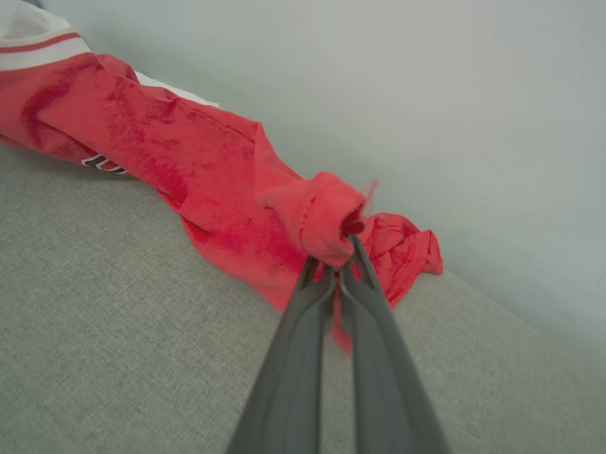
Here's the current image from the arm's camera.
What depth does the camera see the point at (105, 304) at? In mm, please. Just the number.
201
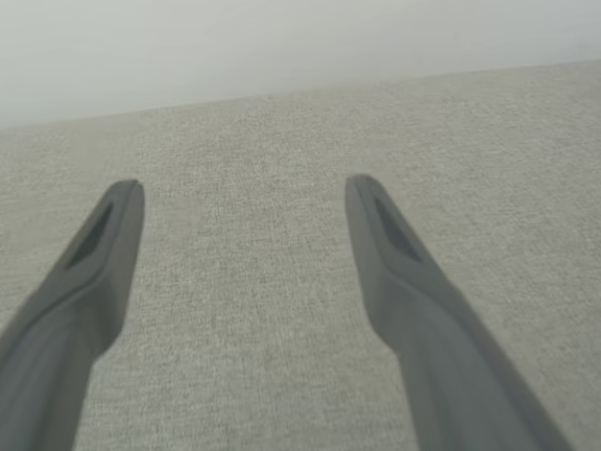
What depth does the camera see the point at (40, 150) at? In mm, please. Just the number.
349
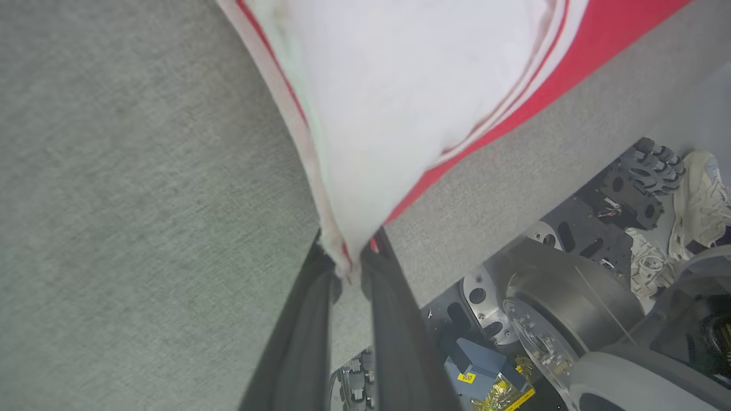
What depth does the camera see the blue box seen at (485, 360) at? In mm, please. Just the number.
481
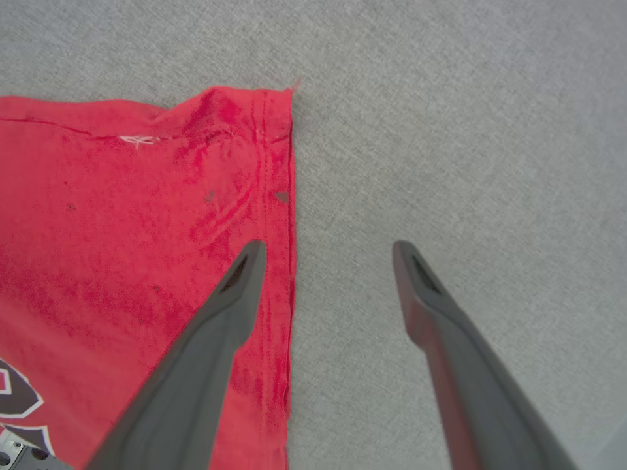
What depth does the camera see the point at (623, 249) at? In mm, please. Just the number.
216
